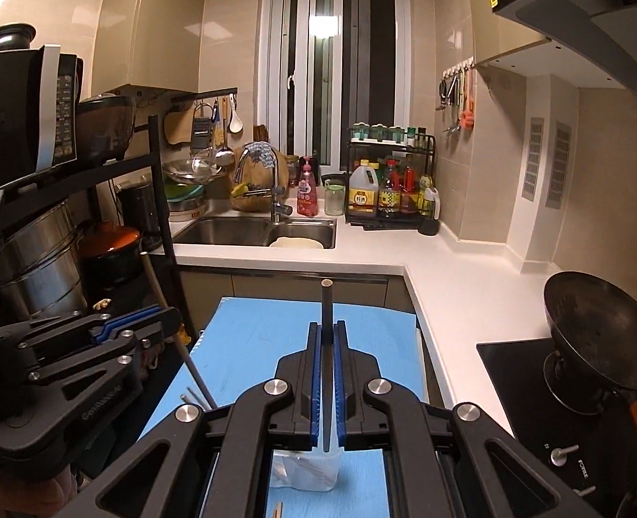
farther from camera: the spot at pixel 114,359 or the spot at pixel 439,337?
the spot at pixel 439,337
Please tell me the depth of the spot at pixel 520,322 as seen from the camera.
0.601 m
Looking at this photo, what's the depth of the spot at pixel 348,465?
0.369 m
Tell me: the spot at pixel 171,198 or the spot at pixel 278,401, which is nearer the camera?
the spot at pixel 278,401
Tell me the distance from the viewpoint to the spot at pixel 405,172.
1.209 m
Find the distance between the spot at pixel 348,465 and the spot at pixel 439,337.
0.343 m
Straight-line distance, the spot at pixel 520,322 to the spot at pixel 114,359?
0.805 m
